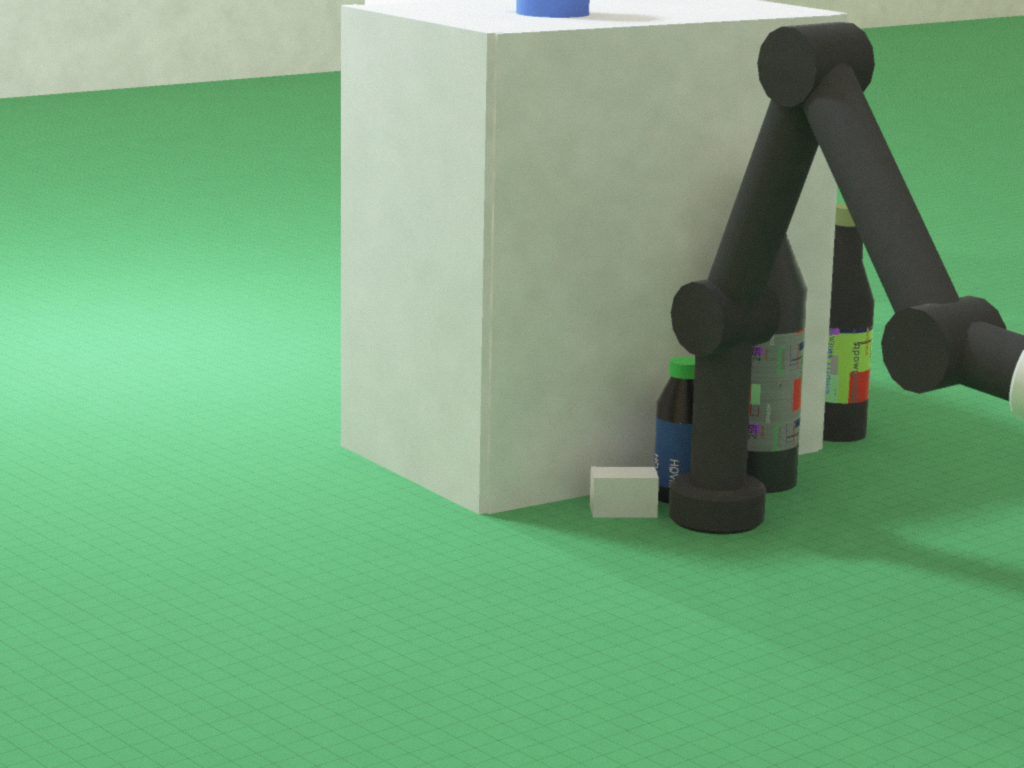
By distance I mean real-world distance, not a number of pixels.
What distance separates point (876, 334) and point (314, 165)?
1.337m

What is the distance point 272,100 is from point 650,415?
2520 mm

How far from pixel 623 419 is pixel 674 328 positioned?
14.4 cm

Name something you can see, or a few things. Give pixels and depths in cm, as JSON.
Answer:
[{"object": "bottle", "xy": [848, 336], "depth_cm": 223.9}]

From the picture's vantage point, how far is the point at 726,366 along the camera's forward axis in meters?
1.961

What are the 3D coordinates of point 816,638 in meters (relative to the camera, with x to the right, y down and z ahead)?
(0.233, 0.195, 1.751)

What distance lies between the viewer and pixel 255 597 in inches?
71.37

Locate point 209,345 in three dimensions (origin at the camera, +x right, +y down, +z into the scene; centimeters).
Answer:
(-34.2, -4.4, 259.2)

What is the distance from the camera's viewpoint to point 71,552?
1907 millimetres

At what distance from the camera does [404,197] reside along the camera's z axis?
2.061m

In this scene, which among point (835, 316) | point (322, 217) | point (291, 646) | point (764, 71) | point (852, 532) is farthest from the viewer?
point (322, 217)

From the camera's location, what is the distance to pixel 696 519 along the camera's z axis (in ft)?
6.508

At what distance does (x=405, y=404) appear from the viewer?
2107 mm

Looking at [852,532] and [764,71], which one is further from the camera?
[852,532]

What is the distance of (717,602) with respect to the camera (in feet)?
5.980

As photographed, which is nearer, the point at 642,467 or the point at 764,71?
the point at 764,71

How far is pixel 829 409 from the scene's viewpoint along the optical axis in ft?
7.418

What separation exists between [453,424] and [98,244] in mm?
1215
